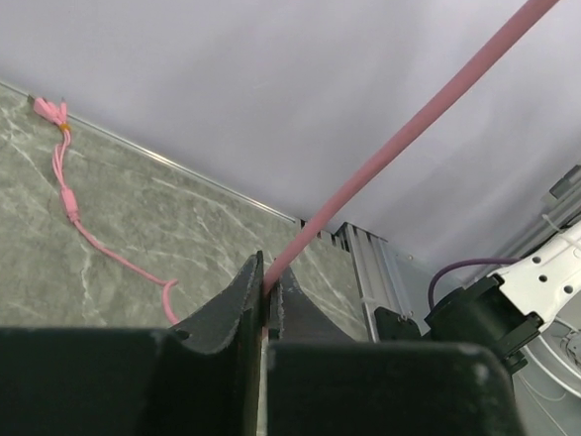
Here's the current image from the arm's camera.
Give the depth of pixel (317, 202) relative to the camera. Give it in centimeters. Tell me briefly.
Roughly 65.2 centimetres from the viewpoint.

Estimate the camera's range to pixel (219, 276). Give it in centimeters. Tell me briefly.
Maybe 41.8 centimetres.

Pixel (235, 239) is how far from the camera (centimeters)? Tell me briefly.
It's roughly 48.2 centimetres from the lens.

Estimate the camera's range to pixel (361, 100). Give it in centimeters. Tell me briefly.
Pixel (361, 100) sits about 55.9 centimetres away.

